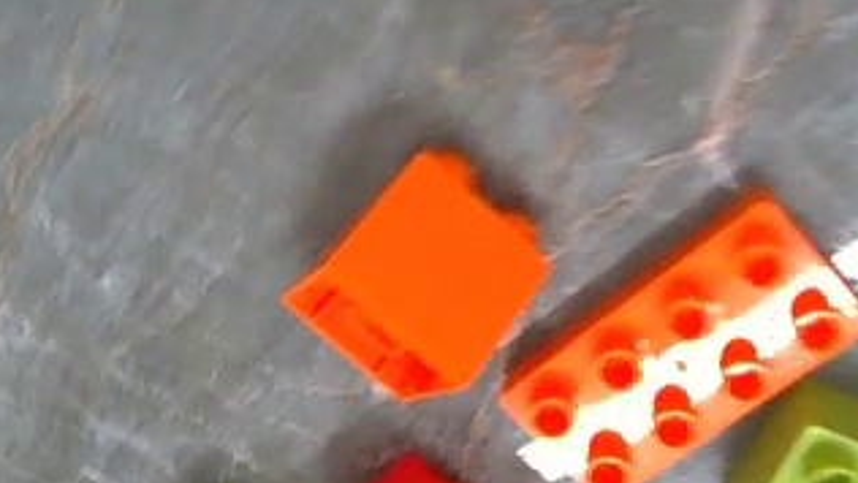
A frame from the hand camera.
**Does the orange lego seen at (726, 324) measure less than 2 cm in width? True or false?**
false

**Considering only horizontal position, should the orange lego seen at (726, 324) be moved right or left to be centred in the frame?**
left

